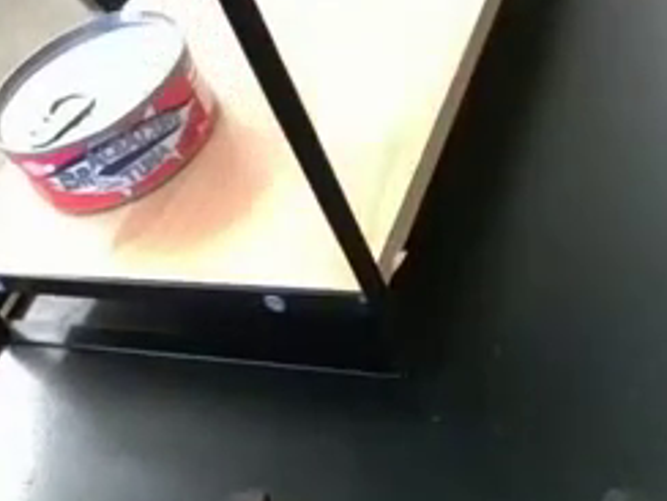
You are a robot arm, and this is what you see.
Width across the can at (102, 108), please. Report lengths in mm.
75 mm.
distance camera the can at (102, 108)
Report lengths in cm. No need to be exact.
33 cm.
